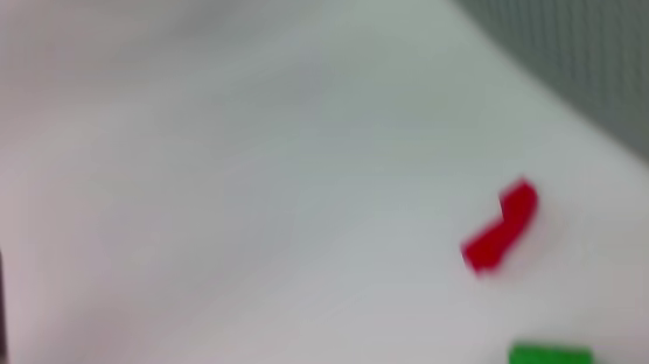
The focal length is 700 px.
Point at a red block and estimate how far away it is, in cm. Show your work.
Position in the image: (502, 229)
Opposite edges: (471, 268), (533, 187)
Span in pixels = √((533 − 471)² + (268 − 187)²) = 102 px
Physical span ≈ 5.0 cm
Depth = focal length × physical span / span in pixels = 700 × 5.0 / 102 = 34.3 cm
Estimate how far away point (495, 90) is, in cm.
41.0
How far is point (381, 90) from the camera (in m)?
0.436
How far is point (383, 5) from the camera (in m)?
0.501
